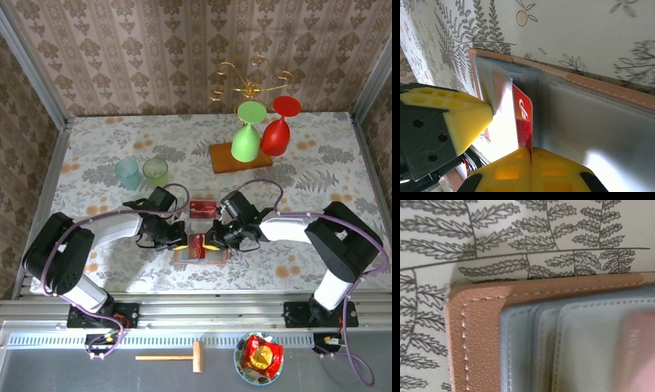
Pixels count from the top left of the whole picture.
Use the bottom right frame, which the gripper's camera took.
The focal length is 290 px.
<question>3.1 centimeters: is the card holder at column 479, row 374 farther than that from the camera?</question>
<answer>Yes.</answer>
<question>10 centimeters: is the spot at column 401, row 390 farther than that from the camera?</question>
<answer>No.</answer>
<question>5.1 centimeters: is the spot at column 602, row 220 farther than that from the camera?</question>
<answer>Yes.</answer>
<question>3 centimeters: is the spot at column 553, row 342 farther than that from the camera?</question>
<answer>Yes.</answer>
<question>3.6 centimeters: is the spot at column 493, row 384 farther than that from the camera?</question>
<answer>Yes.</answer>
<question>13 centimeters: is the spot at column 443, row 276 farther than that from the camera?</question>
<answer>No.</answer>
